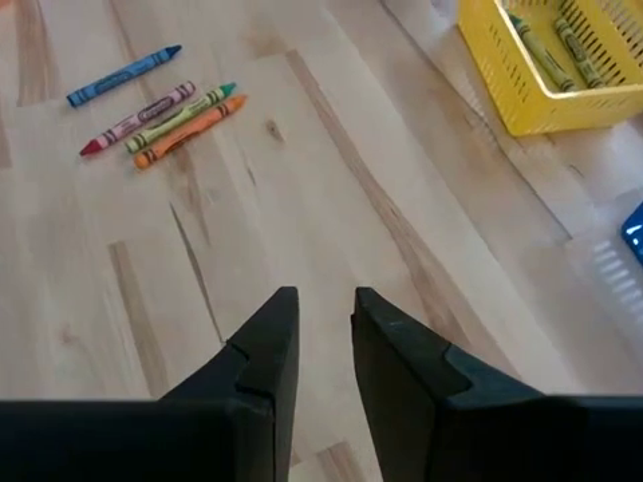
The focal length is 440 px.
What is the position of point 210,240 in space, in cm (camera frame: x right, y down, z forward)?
(-6.8, 0.0, 26.5)

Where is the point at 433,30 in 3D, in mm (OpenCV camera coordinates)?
(92, -174, 365)

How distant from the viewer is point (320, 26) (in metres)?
0.35

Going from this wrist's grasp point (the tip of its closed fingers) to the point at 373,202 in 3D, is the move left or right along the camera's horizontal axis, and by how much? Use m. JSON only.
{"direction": "right", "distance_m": 0.030}

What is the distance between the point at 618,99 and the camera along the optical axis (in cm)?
28.5

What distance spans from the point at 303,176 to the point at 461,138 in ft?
0.39

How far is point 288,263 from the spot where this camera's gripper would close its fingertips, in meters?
0.16

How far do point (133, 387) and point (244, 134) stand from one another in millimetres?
176

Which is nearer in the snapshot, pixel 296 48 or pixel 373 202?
pixel 373 202

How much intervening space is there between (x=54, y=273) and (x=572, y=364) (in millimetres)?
305

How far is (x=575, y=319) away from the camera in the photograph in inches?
10.65

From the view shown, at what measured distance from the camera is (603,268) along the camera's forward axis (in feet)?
0.94

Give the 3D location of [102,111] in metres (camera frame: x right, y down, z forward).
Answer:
(-0.154, -0.091, 0.296)

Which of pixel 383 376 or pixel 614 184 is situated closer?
pixel 383 376

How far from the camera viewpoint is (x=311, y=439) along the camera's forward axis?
225mm

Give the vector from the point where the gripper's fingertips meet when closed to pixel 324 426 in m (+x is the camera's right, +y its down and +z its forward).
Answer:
(-0.001, 0.079, 0.119)

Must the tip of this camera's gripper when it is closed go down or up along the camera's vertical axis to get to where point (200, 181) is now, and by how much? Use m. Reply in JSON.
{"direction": "up", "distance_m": 0.057}

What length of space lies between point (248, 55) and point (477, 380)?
1.058ft

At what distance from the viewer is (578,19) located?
0.36m

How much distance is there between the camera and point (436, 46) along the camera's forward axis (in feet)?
1.17

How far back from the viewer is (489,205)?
11.74 inches

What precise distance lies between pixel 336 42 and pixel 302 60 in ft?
0.12

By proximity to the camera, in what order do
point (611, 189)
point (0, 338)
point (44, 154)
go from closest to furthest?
point (0, 338), point (44, 154), point (611, 189)

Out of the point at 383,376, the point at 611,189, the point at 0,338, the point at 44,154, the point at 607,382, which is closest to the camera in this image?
the point at 383,376

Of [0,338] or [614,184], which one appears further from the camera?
[614,184]

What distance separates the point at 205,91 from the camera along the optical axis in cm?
31.3

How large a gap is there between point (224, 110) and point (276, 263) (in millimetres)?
118
